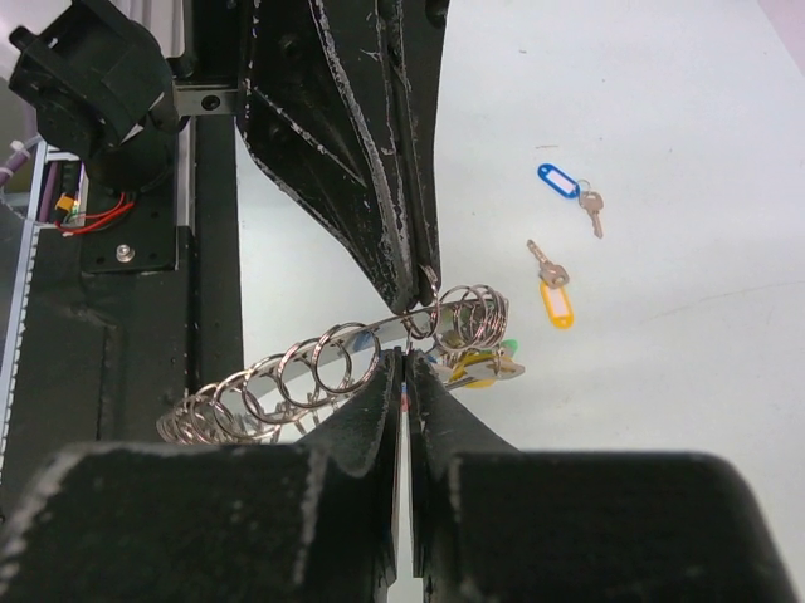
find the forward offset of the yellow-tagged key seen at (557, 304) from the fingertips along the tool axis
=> 0.195 meters
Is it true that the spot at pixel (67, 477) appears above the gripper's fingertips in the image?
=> nope
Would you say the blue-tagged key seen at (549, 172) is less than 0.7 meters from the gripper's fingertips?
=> yep
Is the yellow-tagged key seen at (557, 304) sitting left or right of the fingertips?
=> right
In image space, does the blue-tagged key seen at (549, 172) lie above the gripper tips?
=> yep
